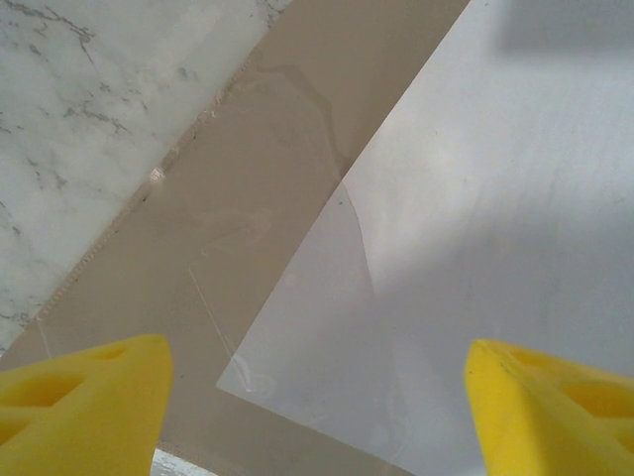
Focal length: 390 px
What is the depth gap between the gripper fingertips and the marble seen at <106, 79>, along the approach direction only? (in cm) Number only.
8.8
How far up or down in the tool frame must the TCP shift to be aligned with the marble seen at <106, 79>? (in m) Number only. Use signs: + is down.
-0.052
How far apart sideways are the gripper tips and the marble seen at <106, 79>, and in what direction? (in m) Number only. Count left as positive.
0.083
